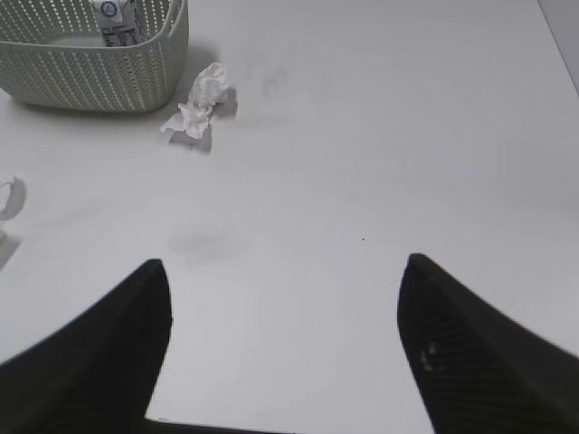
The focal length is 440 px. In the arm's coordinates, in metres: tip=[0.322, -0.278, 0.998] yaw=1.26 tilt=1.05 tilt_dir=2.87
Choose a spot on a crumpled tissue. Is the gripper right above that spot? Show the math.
Crumpled tissue: pixel (200, 108)
Going straight down, the gripper lands at: (302, 426)
Gap right in the image ≈ -0.094 m
Gap up in the image ≈ 0.291 m
Image right, in the arm's axes = (cos(yaw), sin(yaw)) = (cos(1.26), sin(1.26)) = (0.306, 0.952)
Image up, in the arm's axes = (-sin(yaw), cos(yaw)) = (-0.952, 0.306)
Move = gap right * image right + gap up * image up = -0.094 * (0.306, 0.952) + 0.291 * (-0.952, 0.306) = (-0.306, 0.000) m
Goal = tip + move = (0.322, -0.278) + (-0.306, 0.000) = (0.016, -0.278) m
Distance to move = sqrt((-0.306)^2 + 0.000^2) = 0.306 m
Lined up (within 0.02 m)? 0.306 >= 0.02, so no
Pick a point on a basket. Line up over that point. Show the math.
Basket: pixel (100, 68)
Going straight down, the gripper lands at: (302, 426)
Gap right in the image ≈ -0.170 m
Gap up in the image ≈ 0.283 m
Image right, in the arm's axes = (cos(yaw), sin(yaw)) = (cos(1.26), sin(1.26)) = (0.306, 0.952)
Image up, in the arm's axes = (-sin(yaw), cos(yaw)) = (-0.952, 0.306)
Move = gap right * image right + gap up * image up = -0.170 * (0.306, 0.952) + 0.283 * (-0.952, 0.306) = (-0.321, -0.075) m
Goal = tip + move = (0.322, -0.278) + (-0.321, -0.075) = (0.001, -0.353) m
Distance to move = sqrt((-0.321)^2 + (-0.075)^2) = 0.330 m
Lined up before moving (within 0.02 m)? 0.330 >= 0.02, so no
